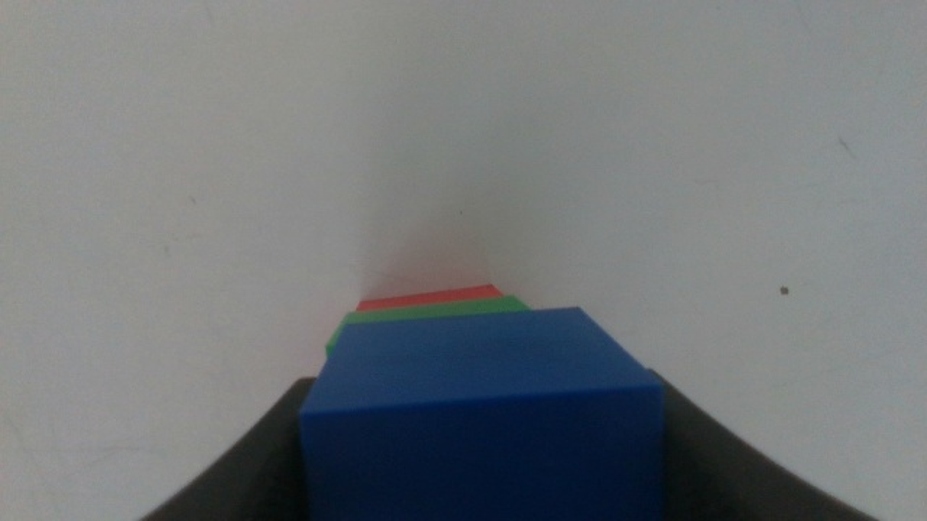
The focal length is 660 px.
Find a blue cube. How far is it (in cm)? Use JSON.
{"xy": [481, 417], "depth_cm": 10.3}
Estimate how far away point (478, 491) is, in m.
0.104
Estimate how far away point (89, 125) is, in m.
0.235
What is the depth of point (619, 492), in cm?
10.6
